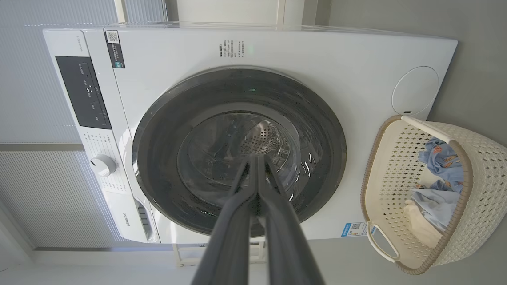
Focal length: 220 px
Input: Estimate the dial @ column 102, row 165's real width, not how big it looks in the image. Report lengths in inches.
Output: 2.1 in
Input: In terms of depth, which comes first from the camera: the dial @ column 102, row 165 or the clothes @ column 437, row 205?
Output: the clothes
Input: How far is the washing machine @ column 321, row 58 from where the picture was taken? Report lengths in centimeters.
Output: 41.6 cm
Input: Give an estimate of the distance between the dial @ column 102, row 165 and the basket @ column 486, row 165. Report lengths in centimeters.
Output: 71.2 cm
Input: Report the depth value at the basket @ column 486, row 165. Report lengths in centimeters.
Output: 30.5 cm
